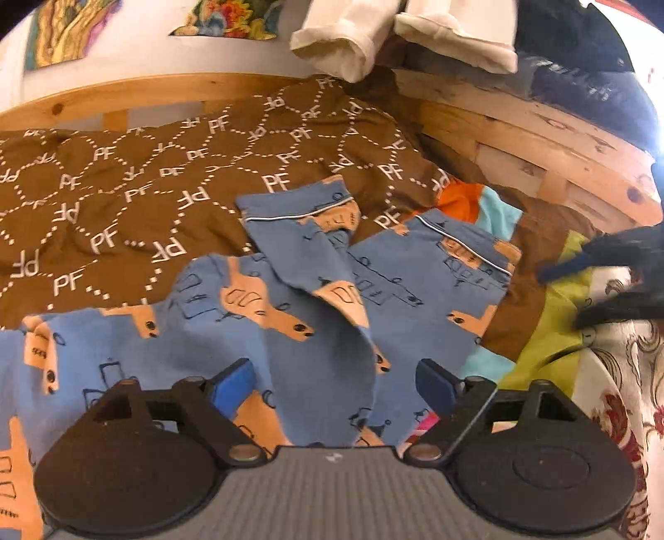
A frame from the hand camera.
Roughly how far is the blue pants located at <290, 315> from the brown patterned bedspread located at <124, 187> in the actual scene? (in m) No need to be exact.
0.29 m.
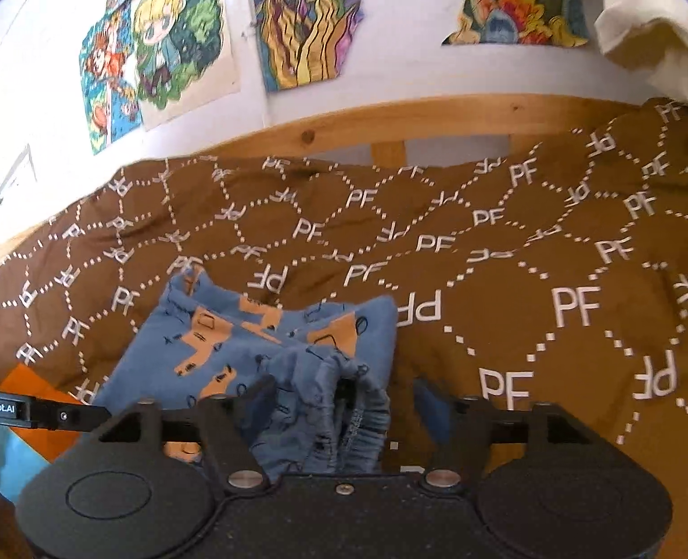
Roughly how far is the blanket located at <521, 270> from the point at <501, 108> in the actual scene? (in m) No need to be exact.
0.29 m.
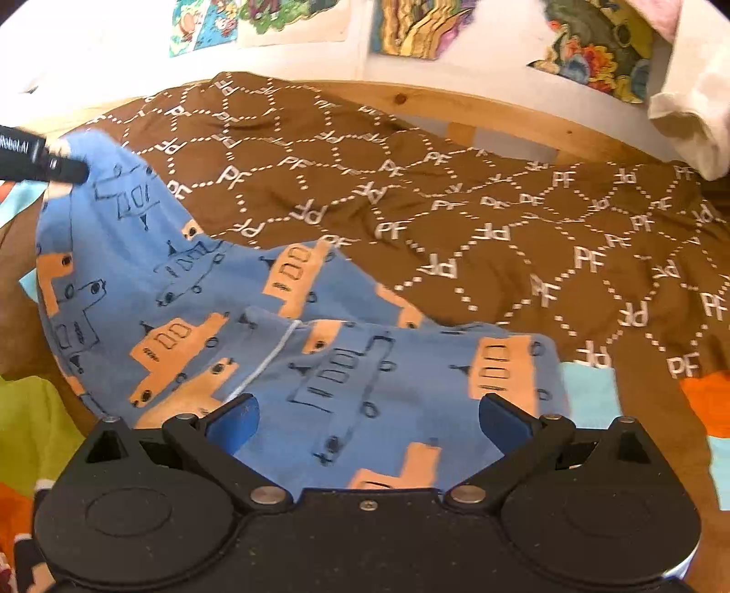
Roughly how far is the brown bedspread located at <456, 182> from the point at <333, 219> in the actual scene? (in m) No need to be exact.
0.21 m.
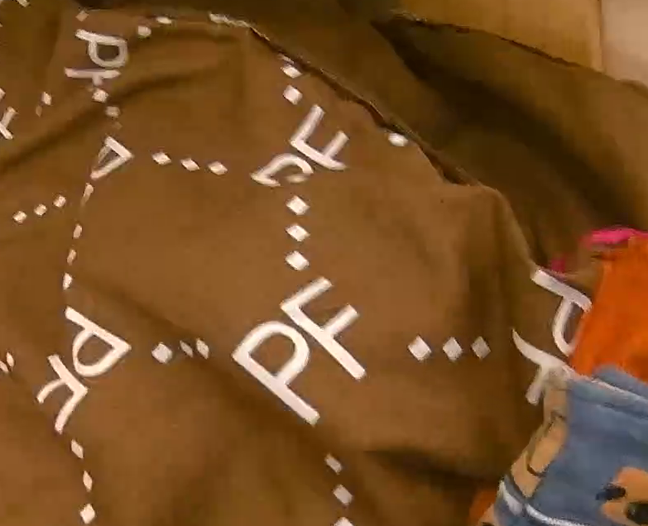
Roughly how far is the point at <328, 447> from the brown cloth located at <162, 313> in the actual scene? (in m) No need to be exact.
0.06 m.
